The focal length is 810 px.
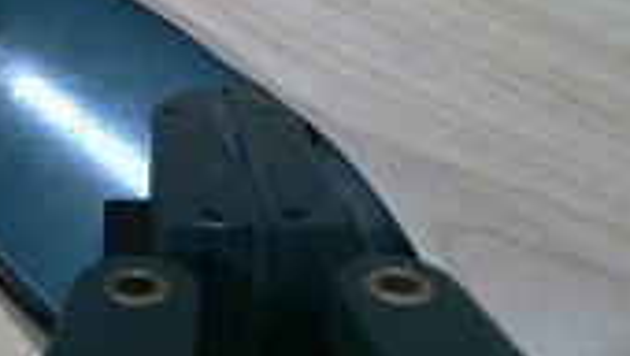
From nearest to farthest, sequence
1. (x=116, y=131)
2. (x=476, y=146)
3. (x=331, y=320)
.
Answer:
1. (x=331, y=320)
2. (x=116, y=131)
3. (x=476, y=146)

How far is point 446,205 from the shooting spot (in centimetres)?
13.1

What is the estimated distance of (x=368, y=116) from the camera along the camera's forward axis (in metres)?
0.138

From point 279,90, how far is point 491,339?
0.082m

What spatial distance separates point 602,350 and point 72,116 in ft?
0.260

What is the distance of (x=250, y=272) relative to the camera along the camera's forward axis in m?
0.075

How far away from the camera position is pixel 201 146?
87 mm

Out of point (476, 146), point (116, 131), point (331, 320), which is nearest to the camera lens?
point (331, 320)

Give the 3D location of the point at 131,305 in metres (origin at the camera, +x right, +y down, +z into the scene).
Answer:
(-0.015, 0.010, 0.065)

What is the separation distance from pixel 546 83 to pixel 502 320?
0.134ft

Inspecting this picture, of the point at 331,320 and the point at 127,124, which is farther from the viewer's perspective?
the point at 127,124

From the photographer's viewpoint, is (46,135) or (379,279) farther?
(46,135)

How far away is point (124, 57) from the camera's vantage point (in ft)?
0.389

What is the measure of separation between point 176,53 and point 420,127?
0.140ft

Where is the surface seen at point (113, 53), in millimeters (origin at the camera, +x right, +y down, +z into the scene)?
(-31, -19, 119)

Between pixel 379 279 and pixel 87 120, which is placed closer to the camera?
pixel 379 279

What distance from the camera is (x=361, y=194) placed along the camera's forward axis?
12.7cm

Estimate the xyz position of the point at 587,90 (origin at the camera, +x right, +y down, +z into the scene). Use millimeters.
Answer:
(42, -14, 139)

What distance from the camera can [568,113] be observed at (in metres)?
0.137

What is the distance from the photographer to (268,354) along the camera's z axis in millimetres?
77

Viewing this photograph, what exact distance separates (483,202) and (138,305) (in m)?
0.077

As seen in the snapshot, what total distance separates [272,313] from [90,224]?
33mm

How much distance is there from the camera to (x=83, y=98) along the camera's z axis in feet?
0.374
